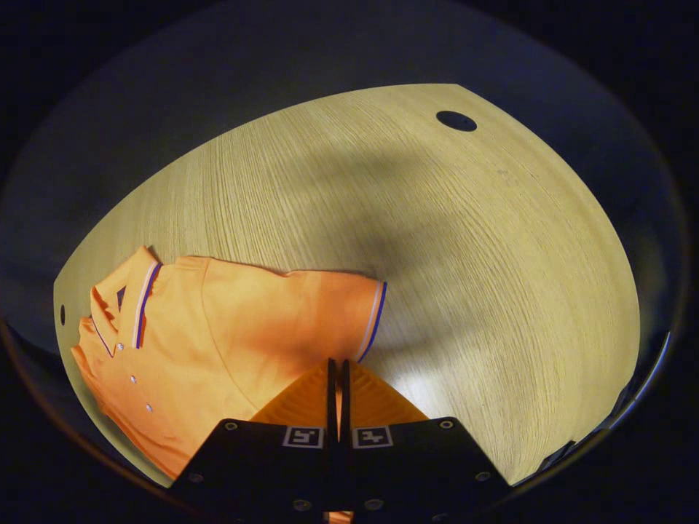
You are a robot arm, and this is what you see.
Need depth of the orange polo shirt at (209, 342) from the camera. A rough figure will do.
16cm
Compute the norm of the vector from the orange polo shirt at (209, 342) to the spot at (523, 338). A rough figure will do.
27cm
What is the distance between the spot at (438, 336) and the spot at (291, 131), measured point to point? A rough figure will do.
31cm
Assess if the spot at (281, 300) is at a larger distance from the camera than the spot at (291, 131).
no
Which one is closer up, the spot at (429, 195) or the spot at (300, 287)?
the spot at (300, 287)
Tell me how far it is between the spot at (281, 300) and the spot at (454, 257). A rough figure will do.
14cm
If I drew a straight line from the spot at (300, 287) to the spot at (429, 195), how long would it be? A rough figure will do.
15cm
